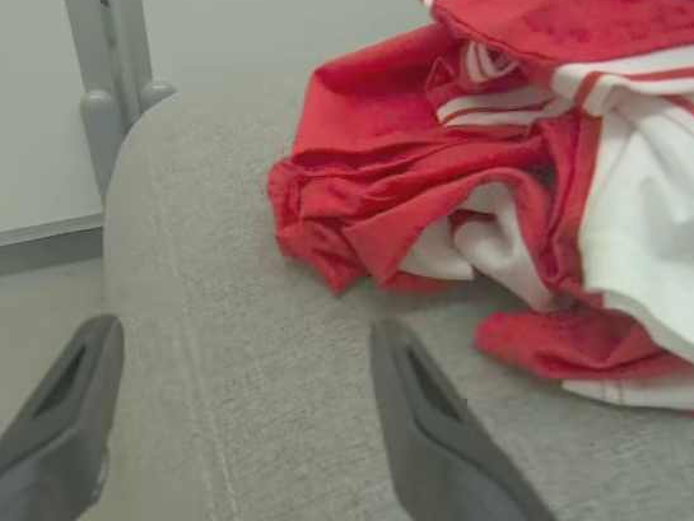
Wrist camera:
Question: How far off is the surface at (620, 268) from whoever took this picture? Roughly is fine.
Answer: About 7 inches.

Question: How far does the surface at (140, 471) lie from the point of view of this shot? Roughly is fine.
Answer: About 10 inches.

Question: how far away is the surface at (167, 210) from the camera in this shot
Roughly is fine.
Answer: 13 inches from the camera.

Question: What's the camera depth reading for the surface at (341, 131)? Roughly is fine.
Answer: The surface at (341, 131) sits about 10 inches away.

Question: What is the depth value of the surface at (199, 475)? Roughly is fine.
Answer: Looks like 9 inches.

